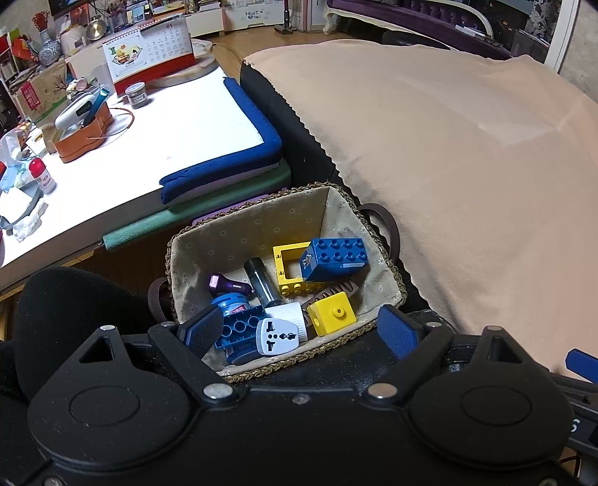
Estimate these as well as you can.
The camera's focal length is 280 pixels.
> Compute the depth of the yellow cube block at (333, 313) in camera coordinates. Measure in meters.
0.270 metres
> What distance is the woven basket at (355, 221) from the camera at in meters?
0.327 metres
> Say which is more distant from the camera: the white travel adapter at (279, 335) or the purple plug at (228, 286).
The purple plug
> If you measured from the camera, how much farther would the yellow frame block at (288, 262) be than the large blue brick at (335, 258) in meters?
0.088 metres
